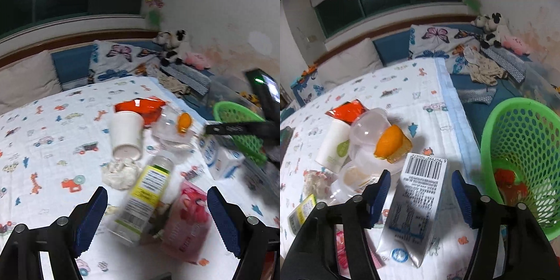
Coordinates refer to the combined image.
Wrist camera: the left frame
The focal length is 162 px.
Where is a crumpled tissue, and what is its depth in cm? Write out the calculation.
Pixel: (120, 176)
Endpoints: (121, 160), (122, 190)
Size in pixels = √((122 − 121)² + (190 − 160)²) = 30 px
Physical size ≈ 4.6 cm
Distance from the camera = focal length × physical size / size in pixels = 162 × 4.6 / 30 = 24.8 cm
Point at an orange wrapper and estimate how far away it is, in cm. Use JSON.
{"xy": [143, 109], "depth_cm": 32.5}
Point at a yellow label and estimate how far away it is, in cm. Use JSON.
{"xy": [146, 194], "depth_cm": 20.4}
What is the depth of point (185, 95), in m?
1.219
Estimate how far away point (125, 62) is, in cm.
111.0
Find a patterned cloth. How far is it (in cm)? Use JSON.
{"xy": [51, 126], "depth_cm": 35.7}
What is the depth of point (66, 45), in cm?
108.3
